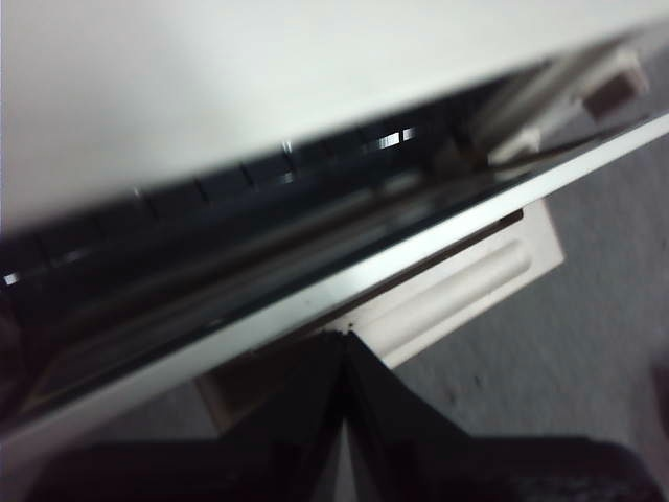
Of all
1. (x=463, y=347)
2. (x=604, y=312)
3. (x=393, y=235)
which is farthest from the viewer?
(x=604, y=312)

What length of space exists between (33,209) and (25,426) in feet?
0.15

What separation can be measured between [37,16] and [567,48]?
162mm

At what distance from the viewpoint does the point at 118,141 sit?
114 millimetres

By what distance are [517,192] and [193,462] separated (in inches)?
4.34

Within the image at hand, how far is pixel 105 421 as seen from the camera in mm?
107

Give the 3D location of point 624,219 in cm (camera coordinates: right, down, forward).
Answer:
(24.7, -2.8, 41.8)

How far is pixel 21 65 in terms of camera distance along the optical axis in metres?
0.11

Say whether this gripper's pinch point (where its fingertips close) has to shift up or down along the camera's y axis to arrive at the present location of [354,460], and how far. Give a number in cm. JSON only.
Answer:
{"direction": "down", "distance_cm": 1.8}

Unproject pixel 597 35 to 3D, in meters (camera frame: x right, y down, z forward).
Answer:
(0.092, -0.079, 0.173)

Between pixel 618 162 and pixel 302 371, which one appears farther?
pixel 618 162

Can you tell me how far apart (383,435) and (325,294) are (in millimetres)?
46

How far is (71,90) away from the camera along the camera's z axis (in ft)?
0.38

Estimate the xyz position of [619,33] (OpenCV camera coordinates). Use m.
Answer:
(0.106, -0.083, 0.181)

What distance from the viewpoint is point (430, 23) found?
0.15 m

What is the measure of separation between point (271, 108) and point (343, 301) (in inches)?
2.17

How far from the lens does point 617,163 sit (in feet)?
1.43

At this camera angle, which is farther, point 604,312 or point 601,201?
point 601,201

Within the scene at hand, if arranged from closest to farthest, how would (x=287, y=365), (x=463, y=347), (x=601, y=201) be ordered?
(x=287, y=365), (x=463, y=347), (x=601, y=201)

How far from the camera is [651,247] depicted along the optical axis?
417 millimetres

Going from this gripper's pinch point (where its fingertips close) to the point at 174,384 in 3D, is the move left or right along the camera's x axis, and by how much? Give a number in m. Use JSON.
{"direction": "left", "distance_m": 0.040}

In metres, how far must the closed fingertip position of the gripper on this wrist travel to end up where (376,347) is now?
0.08

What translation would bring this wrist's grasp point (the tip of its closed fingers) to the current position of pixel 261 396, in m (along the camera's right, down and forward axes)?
(-0.030, 0.022, 0.047)

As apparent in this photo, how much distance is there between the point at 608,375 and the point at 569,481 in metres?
0.37

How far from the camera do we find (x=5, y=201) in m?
0.10

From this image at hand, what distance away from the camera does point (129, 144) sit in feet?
0.37

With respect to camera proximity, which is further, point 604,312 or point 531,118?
point 604,312
